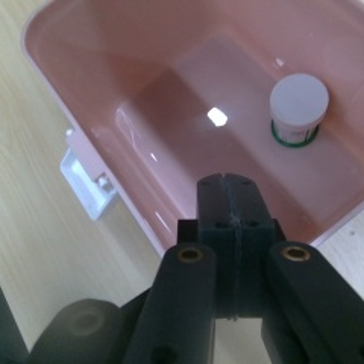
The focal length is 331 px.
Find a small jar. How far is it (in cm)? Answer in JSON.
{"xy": [297, 108], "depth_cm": 23.1}
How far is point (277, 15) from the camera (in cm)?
25.8
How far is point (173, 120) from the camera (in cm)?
31.0
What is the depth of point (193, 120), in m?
0.306
